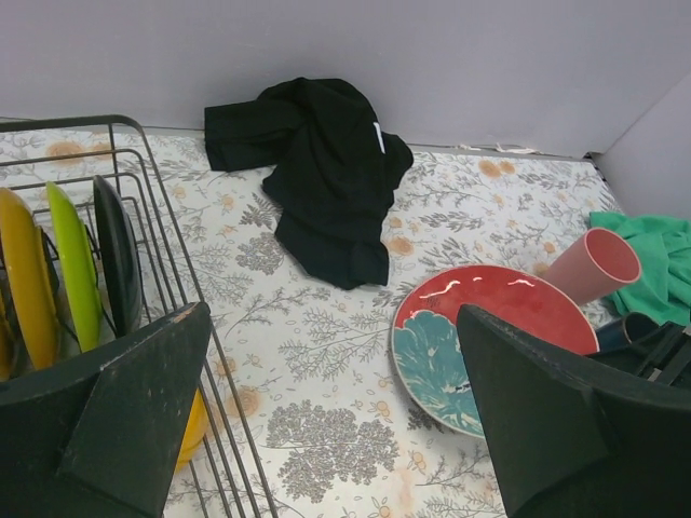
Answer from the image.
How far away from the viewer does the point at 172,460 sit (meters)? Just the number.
0.118

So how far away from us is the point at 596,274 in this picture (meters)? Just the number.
0.491

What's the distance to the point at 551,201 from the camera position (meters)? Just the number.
0.699

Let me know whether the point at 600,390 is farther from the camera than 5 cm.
Yes.

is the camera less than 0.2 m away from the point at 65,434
Yes.

